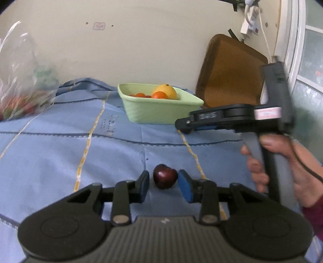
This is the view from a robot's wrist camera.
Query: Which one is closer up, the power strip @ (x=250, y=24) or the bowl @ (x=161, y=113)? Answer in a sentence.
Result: Between the power strip @ (x=250, y=24) and the bowl @ (x=161, y=113), the lens is nearest to the bowl.
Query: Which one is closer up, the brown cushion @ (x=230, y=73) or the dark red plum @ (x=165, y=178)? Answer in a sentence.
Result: Between the brown cushion @ (x=230, y=73) and the dark red plum @ (x=165, y=178), the lens is nearest to the dark red plum.
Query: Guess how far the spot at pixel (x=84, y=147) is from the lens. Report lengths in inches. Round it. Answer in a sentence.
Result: In camera coordinates, the spot at pixel (x=84, y=147) has a depth of 7 inches.
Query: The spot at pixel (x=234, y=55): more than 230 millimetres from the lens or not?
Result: yes
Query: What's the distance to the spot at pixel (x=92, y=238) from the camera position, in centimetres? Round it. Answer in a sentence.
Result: The camera sees the spot at pixel (x=92, y=238) at a depth of 4 centimetres.
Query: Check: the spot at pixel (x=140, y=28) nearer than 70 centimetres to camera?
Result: yes
